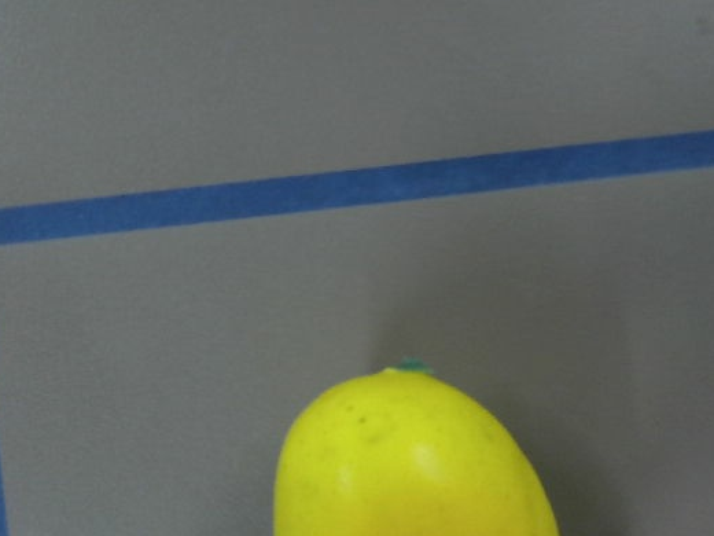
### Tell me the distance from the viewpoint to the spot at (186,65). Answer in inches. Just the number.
7.1

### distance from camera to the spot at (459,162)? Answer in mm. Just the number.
176

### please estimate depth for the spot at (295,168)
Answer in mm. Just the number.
179

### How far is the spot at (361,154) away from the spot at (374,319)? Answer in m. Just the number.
0.046

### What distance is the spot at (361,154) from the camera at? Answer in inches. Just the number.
7.0

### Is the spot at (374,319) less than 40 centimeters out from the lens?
yes

